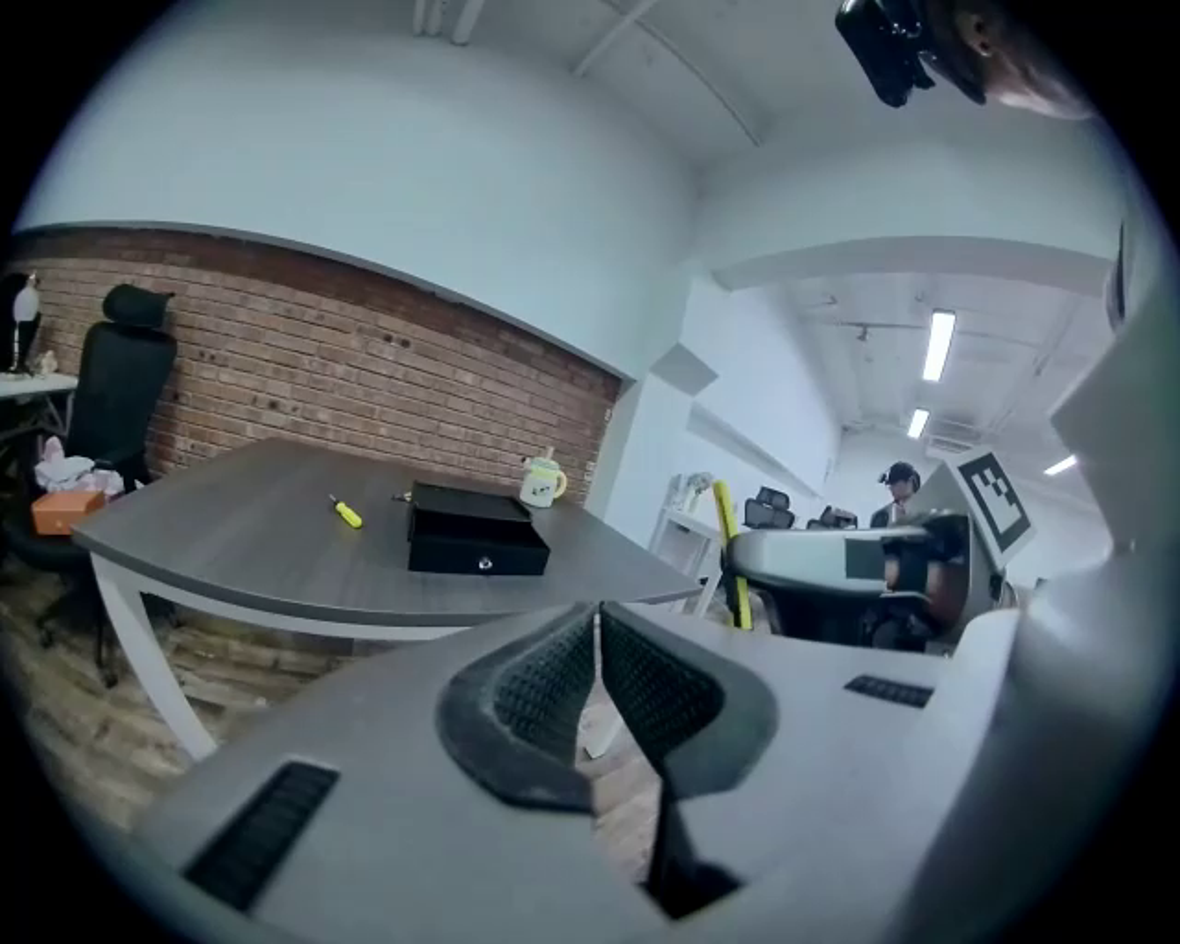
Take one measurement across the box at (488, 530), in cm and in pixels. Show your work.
Physical size ≈ 24.7 cm
Edge pixels: (410, 526), (537, 534)
Size in pixels = √((537 - 410)² + (534 - 526)²) = 127 px
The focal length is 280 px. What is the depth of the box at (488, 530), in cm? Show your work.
Depth = focal length · physical size / size in pixels = 280 · 24.7 / 127 = 54.5 cm
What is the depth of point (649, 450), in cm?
147.1
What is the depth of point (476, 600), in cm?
36.7
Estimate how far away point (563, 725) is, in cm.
8.0
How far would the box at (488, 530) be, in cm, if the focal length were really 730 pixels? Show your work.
Depth = focal length · physical size / size in pixels = 730 · 24.7 / 127 = 142.0 cm
